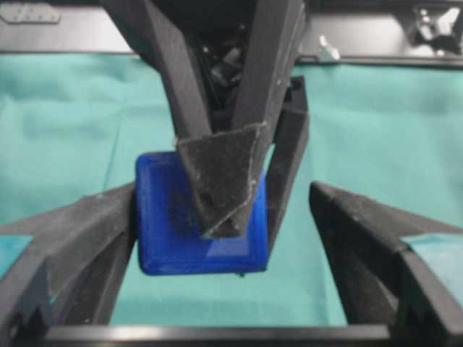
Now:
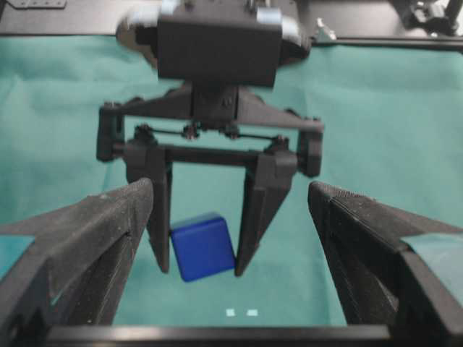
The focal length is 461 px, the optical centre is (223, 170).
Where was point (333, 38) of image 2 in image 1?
[337, 57]
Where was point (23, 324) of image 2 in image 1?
on the gripper
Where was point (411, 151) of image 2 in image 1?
[417, 179]
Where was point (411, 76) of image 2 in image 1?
[418, 98]
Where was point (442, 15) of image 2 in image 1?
[448, 32]
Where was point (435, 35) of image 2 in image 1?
[442, 54]
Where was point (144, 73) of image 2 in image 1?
[140, 93]
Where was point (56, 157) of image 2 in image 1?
[48, 185]
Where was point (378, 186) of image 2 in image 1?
hidden
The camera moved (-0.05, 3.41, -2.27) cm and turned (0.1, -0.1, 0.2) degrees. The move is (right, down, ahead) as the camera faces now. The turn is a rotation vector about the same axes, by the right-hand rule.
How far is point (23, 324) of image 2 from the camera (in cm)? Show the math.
Match in image 1: it moves with the camera, so can't triangulate
Depth ≈ 8.5 cm
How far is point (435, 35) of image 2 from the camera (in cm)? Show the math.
Match in image 1: (442, 54)
Lens distortion: small
Without the rotation = (442, 54) rotated by (-0.1, 0.1, -0.2) degrees = (442, 54)
Disparity in y = 54 - 35 = 19 px
Pixels from centre = 54 - 170 = -116 px
Depth = (focal length * move down - pixels from centre * move ahead) / disparity = (461 * 3.41 - (-116) * (-2.27)) / 19 = (1572.01 - 263.32) / 19 = 1308.69 / 19 = 68.9 cm
